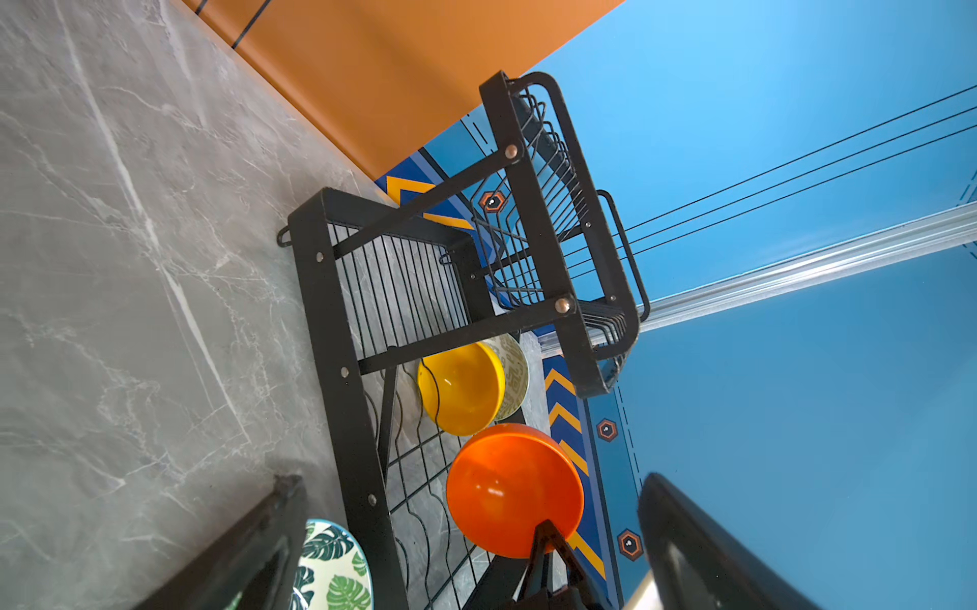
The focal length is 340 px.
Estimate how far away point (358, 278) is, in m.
0.401
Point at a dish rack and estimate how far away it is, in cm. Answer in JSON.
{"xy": [412, 286], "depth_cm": 47.3}
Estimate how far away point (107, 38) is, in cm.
25.7
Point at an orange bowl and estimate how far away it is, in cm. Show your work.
Pixel: (513, 479)
Opposite edges: (454, 519), (570, 461)
Size in the image = sqrt((570 - 454)^2 + (519 - 461)^2) = 130 px
Real size: about 11.1 cm
Depth = focal length * real size / size in the image = 340 * 11.1 / 130 = 29.0 cm
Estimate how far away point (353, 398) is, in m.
0.277
